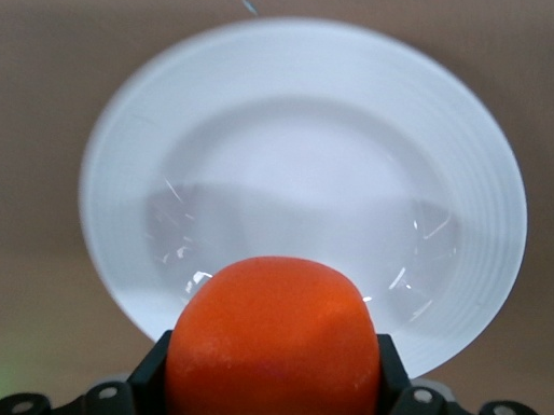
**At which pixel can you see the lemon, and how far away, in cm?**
I can't spot any lemon.

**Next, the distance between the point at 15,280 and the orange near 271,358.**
approx. 24.6 cm

